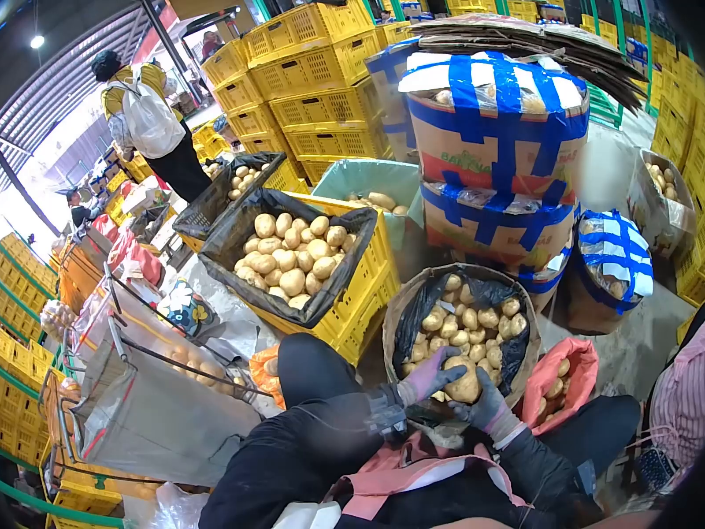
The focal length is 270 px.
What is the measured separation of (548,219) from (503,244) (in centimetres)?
15.2

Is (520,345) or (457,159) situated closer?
(457,159)

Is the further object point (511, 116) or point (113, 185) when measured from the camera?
point (113, 185)

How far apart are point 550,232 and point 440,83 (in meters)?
0.455

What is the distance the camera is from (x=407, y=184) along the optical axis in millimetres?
1173

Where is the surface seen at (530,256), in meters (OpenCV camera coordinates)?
(0.517, -0.020, 0.661)

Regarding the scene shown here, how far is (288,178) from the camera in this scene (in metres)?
1.404

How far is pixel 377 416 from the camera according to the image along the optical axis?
40.4 cm

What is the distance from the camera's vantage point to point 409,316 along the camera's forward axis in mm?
873

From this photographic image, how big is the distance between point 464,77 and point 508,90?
0.300 ft

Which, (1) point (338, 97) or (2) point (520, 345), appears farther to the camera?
(1) point (338, 97)

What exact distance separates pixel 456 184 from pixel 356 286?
419 millimetres

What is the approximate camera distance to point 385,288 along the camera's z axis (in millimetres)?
1021

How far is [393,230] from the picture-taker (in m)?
0.951

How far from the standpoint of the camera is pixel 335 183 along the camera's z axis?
4.181 feet

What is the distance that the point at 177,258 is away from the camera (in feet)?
5.982

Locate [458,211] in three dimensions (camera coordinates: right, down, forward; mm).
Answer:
(275, -135, 655)

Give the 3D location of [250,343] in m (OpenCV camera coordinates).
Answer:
(-0.477, 0.376, 1.179)

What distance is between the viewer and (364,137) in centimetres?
127.8

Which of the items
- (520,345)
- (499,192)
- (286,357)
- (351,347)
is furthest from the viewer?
(351,347)

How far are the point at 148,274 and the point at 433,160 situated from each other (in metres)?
2.018

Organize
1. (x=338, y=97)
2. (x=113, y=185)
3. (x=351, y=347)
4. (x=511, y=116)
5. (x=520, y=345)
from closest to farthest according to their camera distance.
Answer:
(x=511, y=116)
(x=520, y=345)
(x=351, y=347)
(x=338, y=97)
(x=113, y=185)

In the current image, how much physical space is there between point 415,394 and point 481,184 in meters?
0.504
